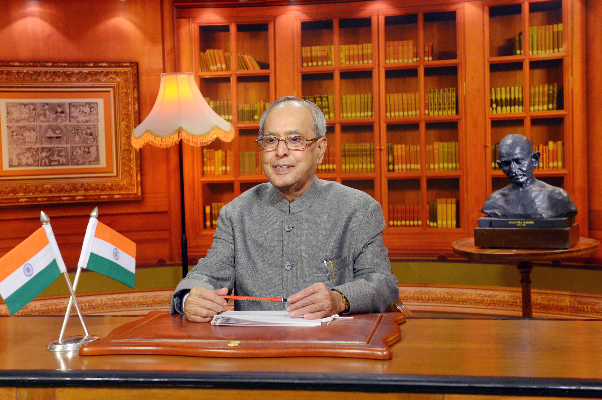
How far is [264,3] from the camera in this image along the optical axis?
464 cm

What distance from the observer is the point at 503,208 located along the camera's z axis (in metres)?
3.34

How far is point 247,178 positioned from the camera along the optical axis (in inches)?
185

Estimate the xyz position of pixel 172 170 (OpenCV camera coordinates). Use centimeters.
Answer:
(-115, -27, 468)

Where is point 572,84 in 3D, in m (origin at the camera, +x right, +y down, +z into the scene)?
(2.15, -0.91, 4.16)

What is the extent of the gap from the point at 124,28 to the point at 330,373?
4323 mm

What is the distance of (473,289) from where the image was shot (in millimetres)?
4281

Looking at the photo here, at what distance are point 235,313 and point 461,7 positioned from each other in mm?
3816

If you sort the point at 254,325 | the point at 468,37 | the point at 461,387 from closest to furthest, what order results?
the point at 461,387 → the point at 254,325 → the point at 468,37

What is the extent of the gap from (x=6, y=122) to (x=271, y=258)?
3608 mm

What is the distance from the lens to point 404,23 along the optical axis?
4668 millimetres

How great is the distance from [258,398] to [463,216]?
3744mm

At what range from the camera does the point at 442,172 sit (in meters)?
4.54

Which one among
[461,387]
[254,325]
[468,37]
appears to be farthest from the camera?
[468,37]

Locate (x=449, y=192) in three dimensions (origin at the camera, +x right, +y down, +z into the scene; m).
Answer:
(1.30, -0.07, 4.60)

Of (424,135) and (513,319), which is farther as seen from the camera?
(424,135)

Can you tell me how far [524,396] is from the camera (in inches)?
39.7

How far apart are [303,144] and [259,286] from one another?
1.66 feet

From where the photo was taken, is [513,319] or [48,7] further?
[48,7]

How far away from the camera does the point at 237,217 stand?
6.23ft

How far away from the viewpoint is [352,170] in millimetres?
4652

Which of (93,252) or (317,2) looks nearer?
(93,252)

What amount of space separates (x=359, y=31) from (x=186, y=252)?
246 cm
